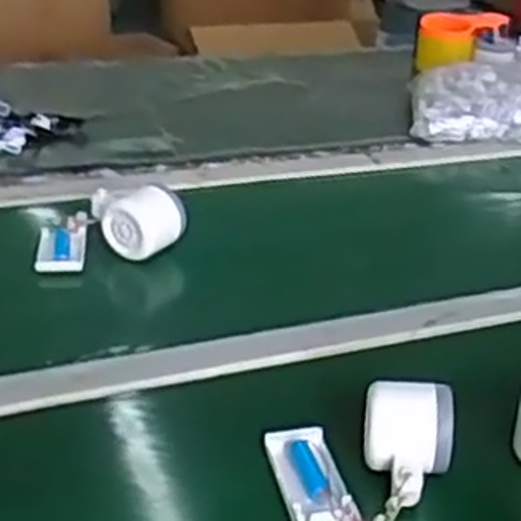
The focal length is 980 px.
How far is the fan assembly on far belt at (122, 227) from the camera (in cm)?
88.9
